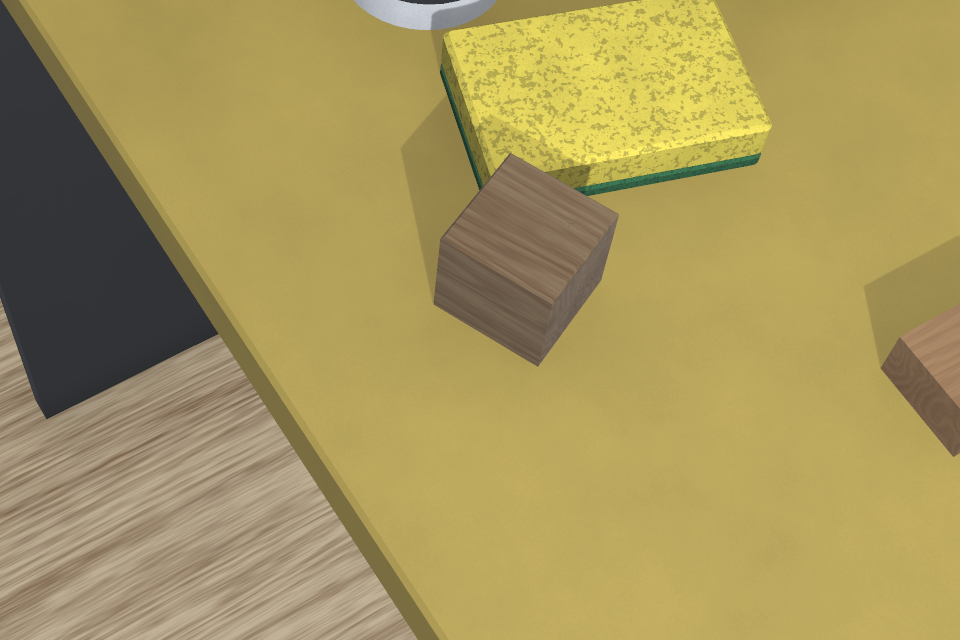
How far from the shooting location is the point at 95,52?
23.94 inches

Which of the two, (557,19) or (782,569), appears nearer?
(782,569)

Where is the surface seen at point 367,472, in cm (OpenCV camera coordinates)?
(-3.7, 5.1, 52.7)

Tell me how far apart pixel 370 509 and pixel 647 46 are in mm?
209

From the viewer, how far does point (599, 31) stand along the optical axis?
602 mm

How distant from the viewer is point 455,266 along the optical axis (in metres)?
0.533

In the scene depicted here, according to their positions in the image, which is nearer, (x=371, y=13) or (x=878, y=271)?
(x=878, y=271)

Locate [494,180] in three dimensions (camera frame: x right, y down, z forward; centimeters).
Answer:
(0.5, -4.7, 53.8)

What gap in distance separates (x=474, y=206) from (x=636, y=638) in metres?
0.151

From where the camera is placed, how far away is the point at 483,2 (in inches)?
24.69

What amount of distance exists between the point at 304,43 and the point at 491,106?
0.088m

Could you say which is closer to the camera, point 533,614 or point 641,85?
point 533,614

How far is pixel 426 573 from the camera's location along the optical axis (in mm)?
511

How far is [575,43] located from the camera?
0.598m

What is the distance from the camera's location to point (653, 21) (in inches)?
23.89

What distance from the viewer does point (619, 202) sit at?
0.592 m

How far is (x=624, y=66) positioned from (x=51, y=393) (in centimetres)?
76.5

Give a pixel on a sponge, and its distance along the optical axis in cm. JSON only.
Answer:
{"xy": [606, 94], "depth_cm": 58.7}
